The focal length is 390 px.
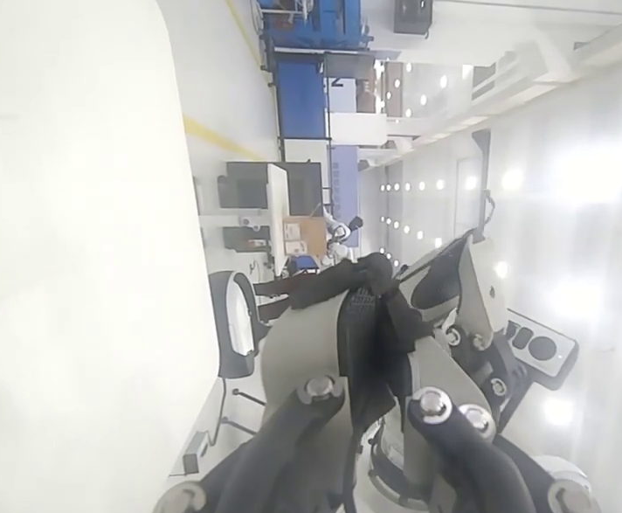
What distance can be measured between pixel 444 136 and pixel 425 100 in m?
0.690

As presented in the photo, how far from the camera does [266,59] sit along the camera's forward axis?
641.7cm

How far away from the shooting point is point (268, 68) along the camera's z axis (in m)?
6.457

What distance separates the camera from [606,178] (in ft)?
13.030

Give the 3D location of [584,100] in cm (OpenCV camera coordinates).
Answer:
(335.2, -187.1, 442.7)

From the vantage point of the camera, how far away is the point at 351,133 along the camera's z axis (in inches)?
271.26

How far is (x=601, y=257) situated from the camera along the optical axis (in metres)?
3.931

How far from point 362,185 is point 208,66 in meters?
3.853

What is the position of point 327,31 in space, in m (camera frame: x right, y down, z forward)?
(0.334, -2.997, 5.795)

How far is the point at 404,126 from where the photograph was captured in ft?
23.021

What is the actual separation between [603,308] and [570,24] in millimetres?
3438

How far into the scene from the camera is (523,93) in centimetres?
538.5

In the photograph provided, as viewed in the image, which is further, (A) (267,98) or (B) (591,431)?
(A) (267,98)

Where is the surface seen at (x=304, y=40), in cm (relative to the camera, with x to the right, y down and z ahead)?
(3.0, -293.7, 599.2)

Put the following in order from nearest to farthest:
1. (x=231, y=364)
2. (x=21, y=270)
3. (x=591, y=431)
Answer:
(x=21, y=270), (x=231, y=364), (x=591, y=431)

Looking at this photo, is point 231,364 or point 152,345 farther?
point 231,364

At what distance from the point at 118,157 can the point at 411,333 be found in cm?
46.7

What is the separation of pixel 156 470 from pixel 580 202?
207.13 inches

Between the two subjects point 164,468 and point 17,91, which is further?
point 164,468

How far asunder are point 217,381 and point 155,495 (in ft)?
9.100

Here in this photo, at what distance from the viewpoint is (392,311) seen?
0.384ft

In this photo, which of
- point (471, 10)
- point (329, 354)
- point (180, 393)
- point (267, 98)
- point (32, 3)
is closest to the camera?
point (329, 354)

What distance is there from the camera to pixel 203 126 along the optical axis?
3.450 m
